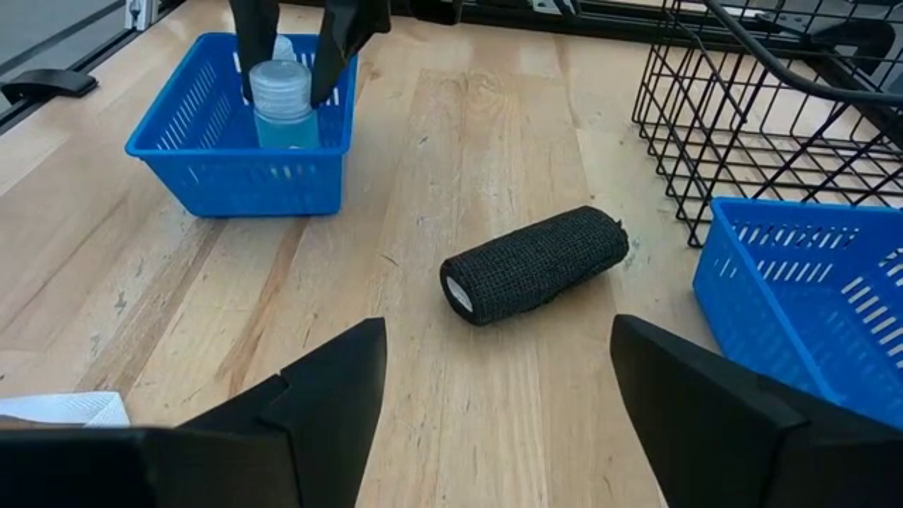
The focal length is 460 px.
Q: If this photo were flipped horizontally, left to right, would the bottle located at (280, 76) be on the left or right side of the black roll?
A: Right
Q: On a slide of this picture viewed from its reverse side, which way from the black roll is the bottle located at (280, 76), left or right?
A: Right
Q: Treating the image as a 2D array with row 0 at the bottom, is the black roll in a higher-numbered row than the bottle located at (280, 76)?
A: No
